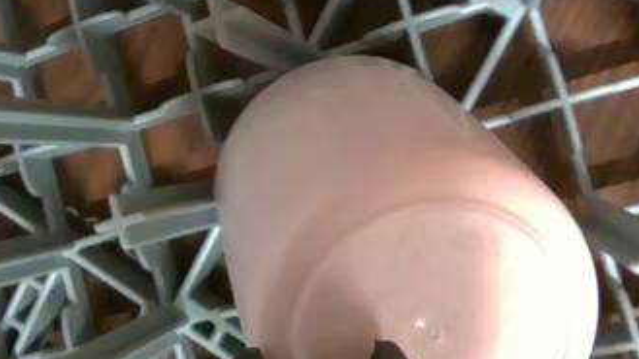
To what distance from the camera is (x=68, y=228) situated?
9.55 inches

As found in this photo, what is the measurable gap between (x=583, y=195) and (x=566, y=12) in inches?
2.37

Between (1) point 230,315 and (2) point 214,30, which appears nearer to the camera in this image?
(2) point 214,30

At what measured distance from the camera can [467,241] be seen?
102 mm

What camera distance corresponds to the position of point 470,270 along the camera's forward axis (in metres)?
0.103

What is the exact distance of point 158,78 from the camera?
0.768 feet

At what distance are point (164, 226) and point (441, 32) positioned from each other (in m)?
0.112

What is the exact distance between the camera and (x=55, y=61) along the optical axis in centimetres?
24.5

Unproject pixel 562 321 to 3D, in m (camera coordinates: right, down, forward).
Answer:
(0.041, 0.024, 0.106)

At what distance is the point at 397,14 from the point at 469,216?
12.3 centimetres

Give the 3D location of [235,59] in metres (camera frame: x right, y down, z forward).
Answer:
(-0.029, -0.043, 0.223)

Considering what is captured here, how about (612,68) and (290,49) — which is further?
(612,68)

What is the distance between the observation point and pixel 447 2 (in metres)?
0.208

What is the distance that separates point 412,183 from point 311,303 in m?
0.026

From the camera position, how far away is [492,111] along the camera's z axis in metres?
0.209

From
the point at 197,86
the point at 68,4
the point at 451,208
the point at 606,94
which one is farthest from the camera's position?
the point at 68,4

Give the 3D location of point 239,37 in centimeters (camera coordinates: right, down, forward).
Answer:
(-1.9, -3.3, 14.7)

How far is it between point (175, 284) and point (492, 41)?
0.457ft

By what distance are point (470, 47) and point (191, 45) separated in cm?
9.8

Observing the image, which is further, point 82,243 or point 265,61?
point 82,243

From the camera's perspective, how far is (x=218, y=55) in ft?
0.739

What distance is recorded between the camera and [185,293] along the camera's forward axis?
0.224m

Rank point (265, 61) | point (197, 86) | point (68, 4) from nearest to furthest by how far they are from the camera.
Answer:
point (265, 61)
point (197, 86)
point (68, 4)
